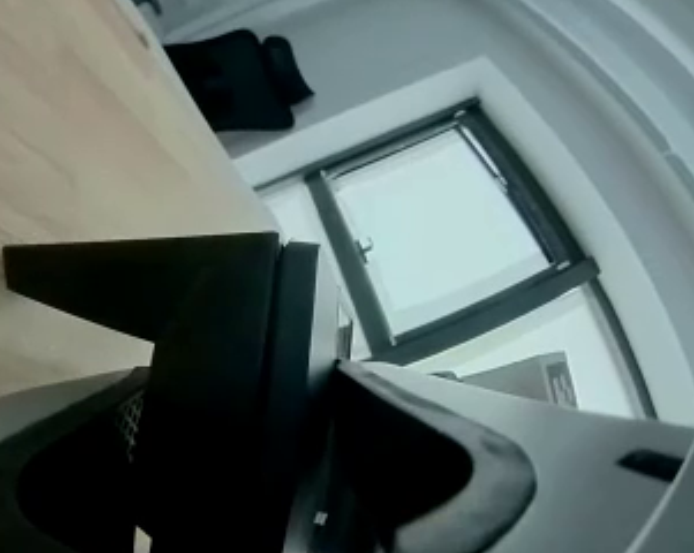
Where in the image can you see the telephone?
(220,388)

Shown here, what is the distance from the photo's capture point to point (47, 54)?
0.115m

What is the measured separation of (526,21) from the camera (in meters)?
1.317

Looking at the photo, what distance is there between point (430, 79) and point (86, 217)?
5.204 ft

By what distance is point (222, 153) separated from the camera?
0.501 metres

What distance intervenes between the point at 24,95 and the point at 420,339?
140.6cm

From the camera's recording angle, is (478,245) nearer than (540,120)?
No

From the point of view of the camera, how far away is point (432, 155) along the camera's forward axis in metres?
1.675

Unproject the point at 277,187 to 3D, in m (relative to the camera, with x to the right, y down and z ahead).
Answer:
(-0.324, -0.427, 1.638)

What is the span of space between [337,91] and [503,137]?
816 mm

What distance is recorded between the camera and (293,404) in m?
0.080

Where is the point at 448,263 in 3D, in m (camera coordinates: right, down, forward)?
(0.428, -0.047, 1.540)

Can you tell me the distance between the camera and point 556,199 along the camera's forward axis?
145.9cm

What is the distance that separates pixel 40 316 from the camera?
0.303 feet

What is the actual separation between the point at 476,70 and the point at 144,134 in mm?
1675

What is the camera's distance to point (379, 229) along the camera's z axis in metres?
1.618

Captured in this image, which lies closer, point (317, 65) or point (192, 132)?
point (192, 132)

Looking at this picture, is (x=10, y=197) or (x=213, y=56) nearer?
(x=10, y=197)
